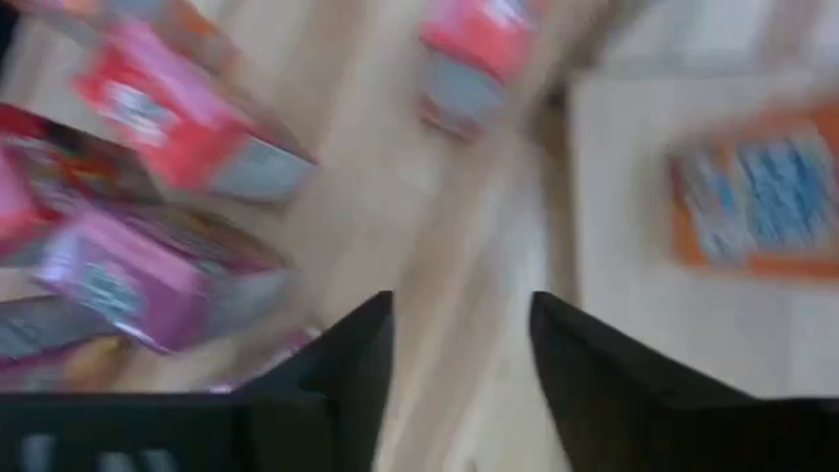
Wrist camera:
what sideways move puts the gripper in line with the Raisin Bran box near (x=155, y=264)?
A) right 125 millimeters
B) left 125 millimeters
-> B)
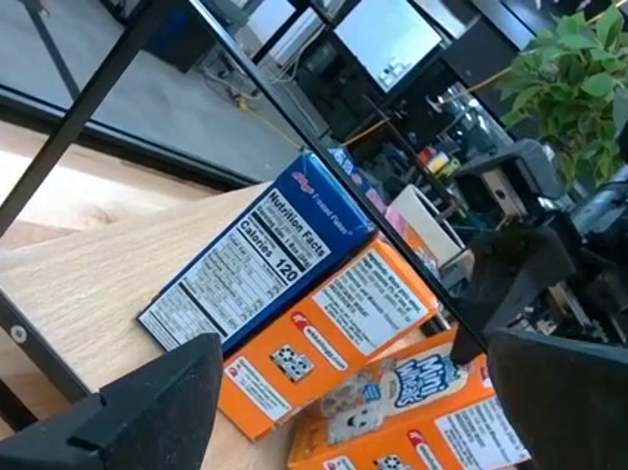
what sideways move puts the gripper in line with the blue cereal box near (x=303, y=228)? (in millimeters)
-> left 13 millimeters
